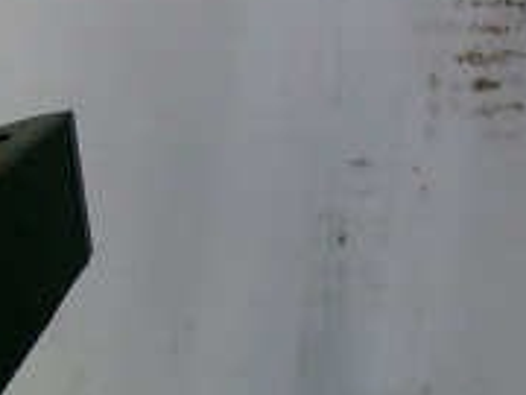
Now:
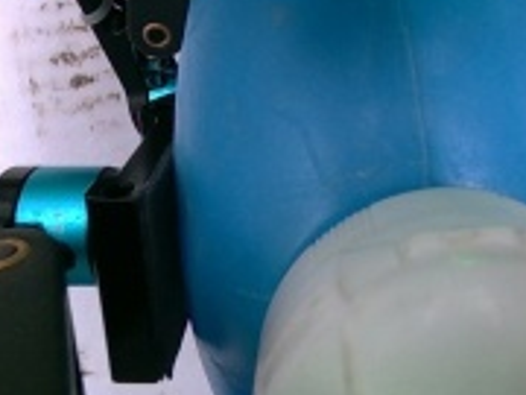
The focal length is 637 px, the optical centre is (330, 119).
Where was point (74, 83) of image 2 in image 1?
[476, 85]
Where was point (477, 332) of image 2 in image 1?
out of view
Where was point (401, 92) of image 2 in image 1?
out of view
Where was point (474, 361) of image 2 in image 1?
out of view
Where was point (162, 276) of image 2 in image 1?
on the gripper
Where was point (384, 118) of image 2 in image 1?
out of view
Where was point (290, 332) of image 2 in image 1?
out of view
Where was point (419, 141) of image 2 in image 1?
out of view
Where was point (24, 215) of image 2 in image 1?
on the gripper
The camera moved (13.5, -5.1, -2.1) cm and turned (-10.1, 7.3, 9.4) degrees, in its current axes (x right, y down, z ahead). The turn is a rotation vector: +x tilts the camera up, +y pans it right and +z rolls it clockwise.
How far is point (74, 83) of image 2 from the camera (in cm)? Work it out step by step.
In image 1: (476, 85)
Lens distortion: small
Without the rotation = (476, 85) rotated by (10.1, -7.3, -9.4) degrees = (379, -45)
Disparity in x = 379 - 74 = 305 px
Pixels from centre = 379 - 330 = 49 px
Depth = (focal length · move right - pixels from centre · move ahead) / disparity = (637 · 13.5 - 49 · (-2.1)) / 305 = (8599.5 - (-102.9)) / 305 = 8702.4 / 305 = 28.5 cm
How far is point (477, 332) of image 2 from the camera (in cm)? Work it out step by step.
In image 1: out of view, so can't triangulate
Depth by eye ≈ 5.0 cm
